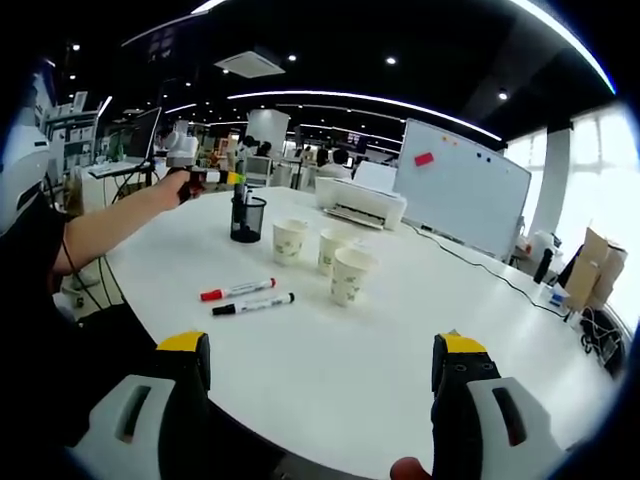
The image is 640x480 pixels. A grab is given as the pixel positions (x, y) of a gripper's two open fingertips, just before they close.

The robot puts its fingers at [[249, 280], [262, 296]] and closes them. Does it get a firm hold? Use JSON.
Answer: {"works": true}

